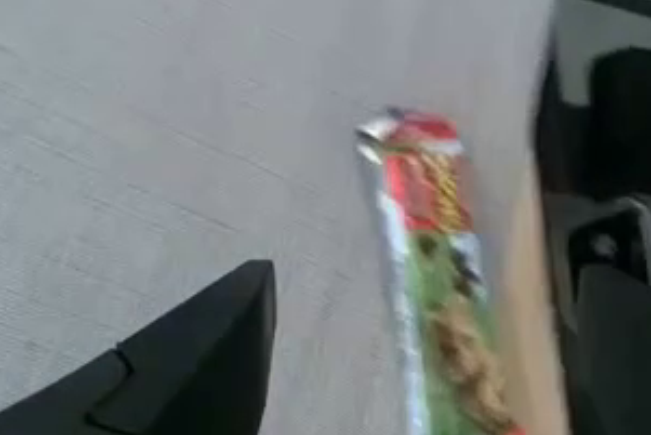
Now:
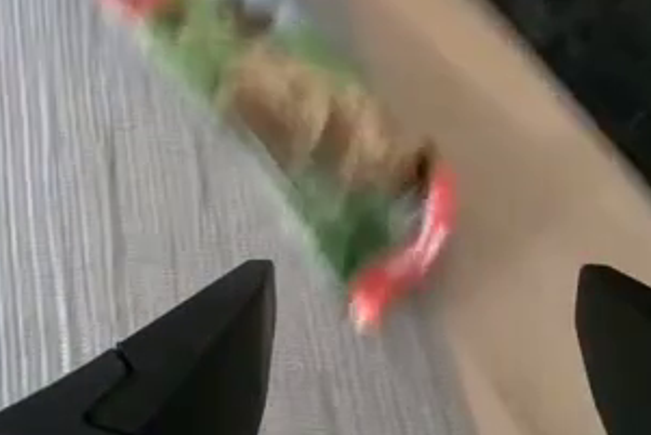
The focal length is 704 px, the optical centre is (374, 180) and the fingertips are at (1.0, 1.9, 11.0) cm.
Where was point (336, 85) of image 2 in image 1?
[489, 358]
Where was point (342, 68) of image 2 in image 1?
[491, 347]
